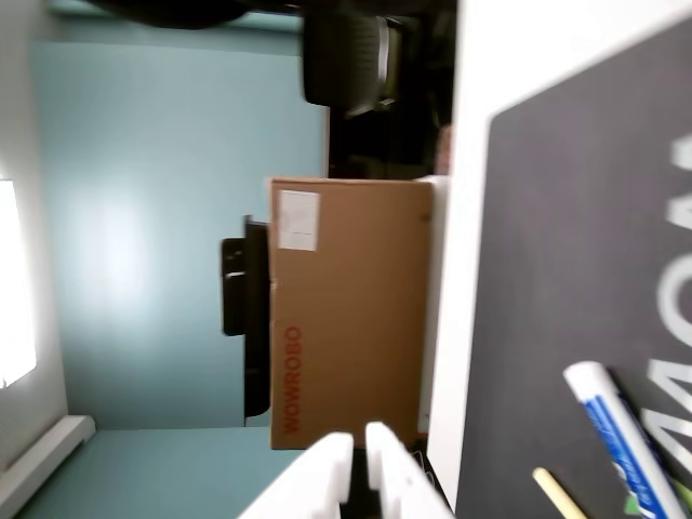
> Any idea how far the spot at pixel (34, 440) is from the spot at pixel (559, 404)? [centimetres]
243.3
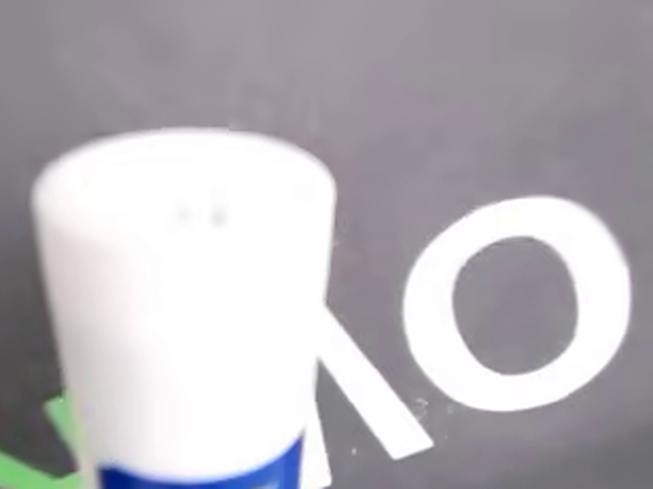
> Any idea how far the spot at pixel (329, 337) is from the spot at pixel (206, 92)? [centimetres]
4.8
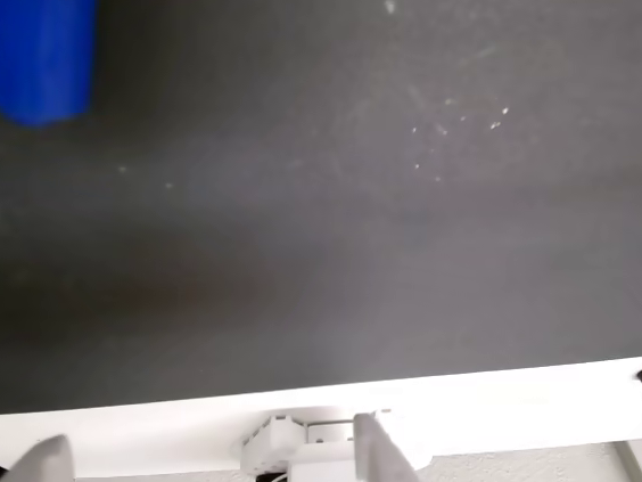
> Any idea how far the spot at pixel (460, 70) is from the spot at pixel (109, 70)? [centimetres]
6.9
